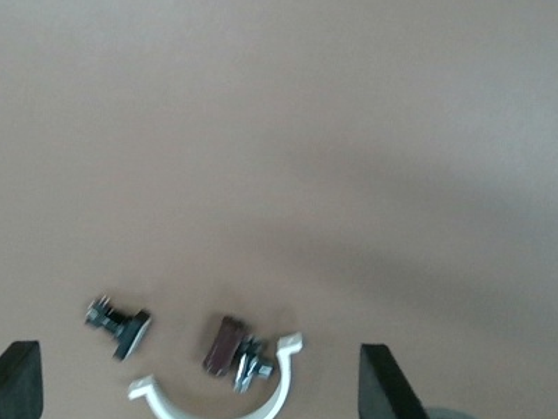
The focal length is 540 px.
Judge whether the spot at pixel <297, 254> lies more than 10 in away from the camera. yes
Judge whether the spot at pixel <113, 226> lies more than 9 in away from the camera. yes
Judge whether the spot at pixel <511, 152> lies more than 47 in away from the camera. no
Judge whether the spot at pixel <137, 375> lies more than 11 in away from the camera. yes
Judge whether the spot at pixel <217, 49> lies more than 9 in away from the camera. yes
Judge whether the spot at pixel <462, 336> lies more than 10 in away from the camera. yes
